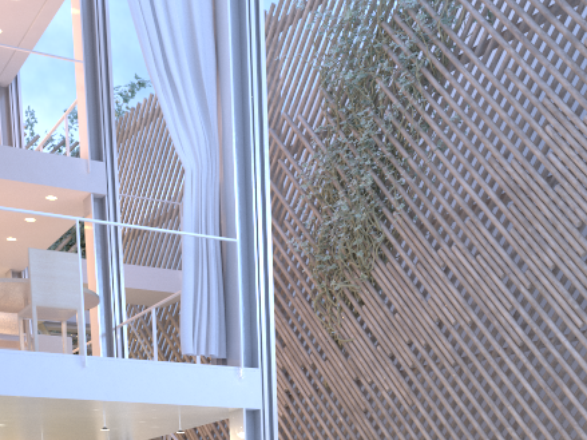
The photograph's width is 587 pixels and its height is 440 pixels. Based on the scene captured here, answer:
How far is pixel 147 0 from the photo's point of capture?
5.15 metres

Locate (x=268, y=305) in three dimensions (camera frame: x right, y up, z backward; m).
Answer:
(-0.11, -0.33, -4.97)

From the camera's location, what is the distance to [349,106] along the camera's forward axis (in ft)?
24.6

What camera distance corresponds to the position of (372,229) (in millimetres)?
7196

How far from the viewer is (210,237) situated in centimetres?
488

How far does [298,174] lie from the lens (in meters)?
8.10

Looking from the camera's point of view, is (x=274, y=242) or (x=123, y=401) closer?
(x=123, y=401)

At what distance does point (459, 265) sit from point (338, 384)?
4.16ft

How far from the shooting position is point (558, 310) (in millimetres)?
5813

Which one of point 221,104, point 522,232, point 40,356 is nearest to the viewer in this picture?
point 40,356

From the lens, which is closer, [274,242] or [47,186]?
[47,186]

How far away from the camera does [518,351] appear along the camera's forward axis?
6.01 meters

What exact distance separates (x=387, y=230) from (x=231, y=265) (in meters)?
2.27

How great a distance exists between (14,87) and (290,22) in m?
1.91

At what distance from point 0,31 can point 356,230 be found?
2445 millimetres

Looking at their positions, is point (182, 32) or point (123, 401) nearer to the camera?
point (123, 401)

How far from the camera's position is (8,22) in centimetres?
782

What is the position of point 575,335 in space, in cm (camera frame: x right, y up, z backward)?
(138, -50, -569)

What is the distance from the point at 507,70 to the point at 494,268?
36.9 inches

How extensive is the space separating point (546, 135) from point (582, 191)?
41 centimetres

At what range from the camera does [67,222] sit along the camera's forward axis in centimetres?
727

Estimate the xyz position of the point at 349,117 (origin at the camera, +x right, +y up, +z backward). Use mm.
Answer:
(342, 552, -7472)

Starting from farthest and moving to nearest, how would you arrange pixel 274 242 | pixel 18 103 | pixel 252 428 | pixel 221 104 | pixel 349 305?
pixel 18 103 → pixel 274 242 → pixel 349 305 → pixel 221 104 → pixel 252 428
